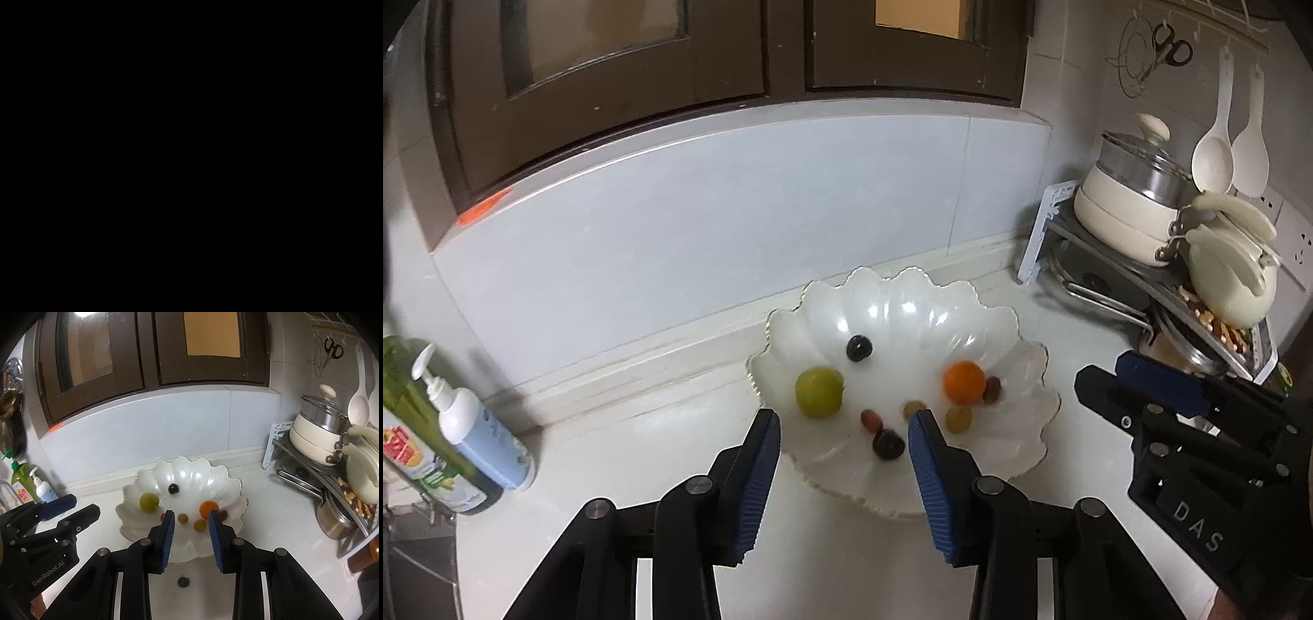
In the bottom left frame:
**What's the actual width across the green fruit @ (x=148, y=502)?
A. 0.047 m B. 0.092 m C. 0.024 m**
A. 0.047 m

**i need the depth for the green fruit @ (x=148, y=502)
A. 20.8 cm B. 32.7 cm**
B. 32.7 cm

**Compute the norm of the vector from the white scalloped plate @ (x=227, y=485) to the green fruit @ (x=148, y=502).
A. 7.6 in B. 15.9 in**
A. 7.6 in

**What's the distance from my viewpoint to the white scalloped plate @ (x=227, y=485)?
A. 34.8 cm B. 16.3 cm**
A. 34.8 cm

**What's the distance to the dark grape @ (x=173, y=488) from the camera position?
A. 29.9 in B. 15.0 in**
B. 15.0 in

